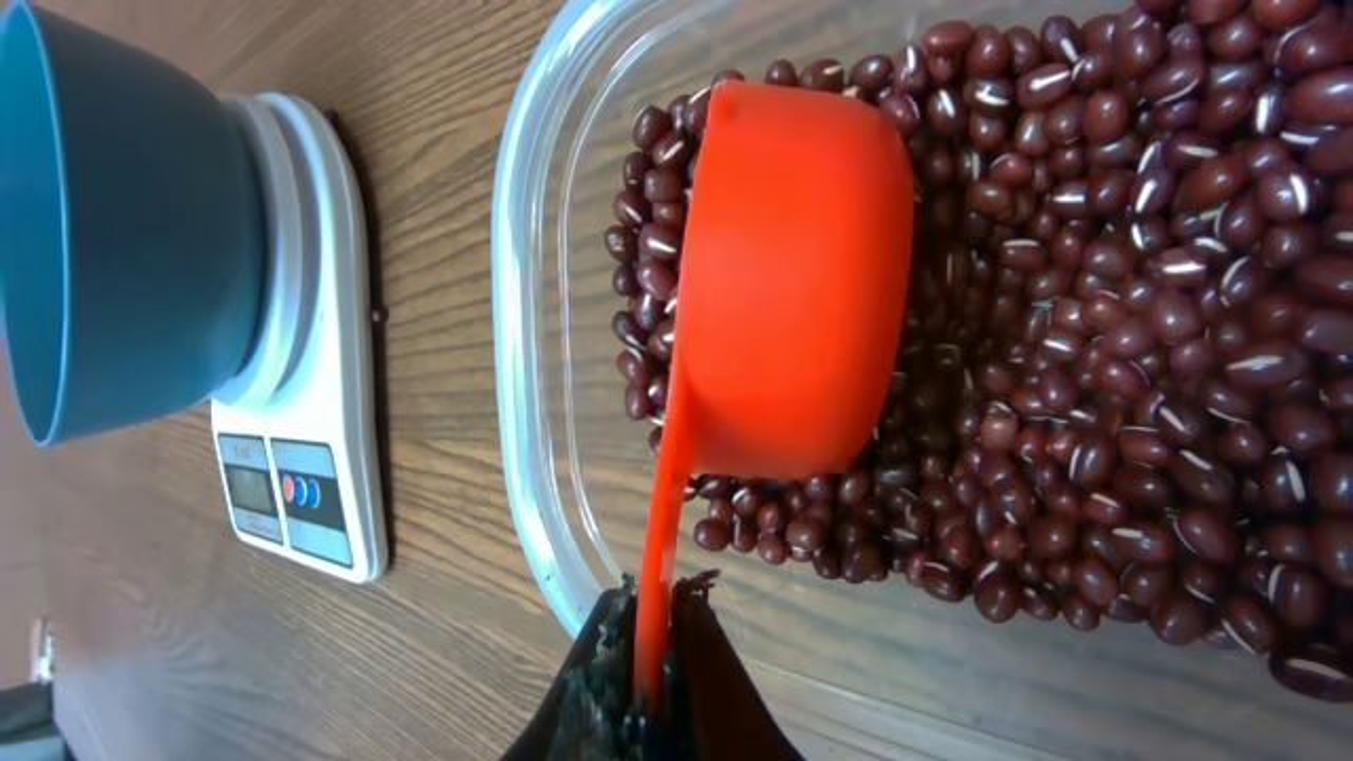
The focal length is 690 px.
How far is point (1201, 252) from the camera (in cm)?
9.4
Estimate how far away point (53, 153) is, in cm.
31.1
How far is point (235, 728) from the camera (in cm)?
43.8
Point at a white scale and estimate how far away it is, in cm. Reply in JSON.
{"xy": [292, 411], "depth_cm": 30.3}
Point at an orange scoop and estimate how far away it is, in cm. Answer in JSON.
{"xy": [795, 252], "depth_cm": 8.9}
